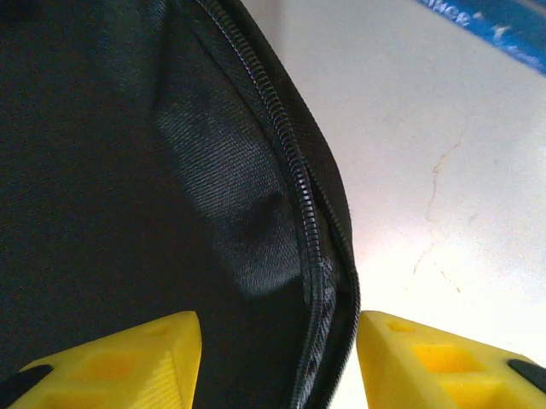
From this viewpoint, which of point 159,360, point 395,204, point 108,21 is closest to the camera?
point 159,360

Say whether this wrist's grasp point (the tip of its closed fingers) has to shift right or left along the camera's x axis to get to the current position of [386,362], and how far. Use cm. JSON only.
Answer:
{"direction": "right", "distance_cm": 2.2}

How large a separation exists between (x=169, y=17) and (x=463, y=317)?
23.1 cm

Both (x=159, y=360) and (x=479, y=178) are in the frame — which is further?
(x=479, y=178)

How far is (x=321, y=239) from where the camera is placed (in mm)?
99

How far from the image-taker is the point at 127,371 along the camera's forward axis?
0.218 feet

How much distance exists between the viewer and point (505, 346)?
0.22 m

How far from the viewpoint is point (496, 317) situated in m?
0.21

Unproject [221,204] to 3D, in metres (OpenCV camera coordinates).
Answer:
(-0.025, 0.001, 0.159)

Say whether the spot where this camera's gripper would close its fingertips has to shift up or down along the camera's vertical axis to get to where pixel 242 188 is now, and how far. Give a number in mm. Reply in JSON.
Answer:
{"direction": "up", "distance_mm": 41}

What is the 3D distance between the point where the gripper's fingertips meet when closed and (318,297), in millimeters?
15

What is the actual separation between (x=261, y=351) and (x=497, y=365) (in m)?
0.12

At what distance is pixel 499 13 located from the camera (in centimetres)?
18.8

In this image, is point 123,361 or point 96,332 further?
point 96,332

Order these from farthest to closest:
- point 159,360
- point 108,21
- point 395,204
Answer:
point 395,204, point 108,21, point 159,360

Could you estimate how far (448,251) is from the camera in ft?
0.66

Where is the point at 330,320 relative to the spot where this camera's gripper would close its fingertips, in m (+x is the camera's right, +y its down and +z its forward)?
(0.016, 0.002, 0.010)

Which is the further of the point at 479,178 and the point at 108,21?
the point at 479,178

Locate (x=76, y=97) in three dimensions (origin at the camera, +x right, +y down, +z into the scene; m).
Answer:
(-0.088, -0.047, 0.149)

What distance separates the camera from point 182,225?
0.16m

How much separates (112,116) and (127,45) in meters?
0.03

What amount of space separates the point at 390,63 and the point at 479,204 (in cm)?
10.0

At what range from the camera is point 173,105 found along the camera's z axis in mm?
148

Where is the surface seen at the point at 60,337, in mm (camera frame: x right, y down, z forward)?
(-100, 64, 156)

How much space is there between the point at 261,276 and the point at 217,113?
7.8cm

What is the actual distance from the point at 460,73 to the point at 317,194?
149 mm

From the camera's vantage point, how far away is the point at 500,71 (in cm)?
19.4
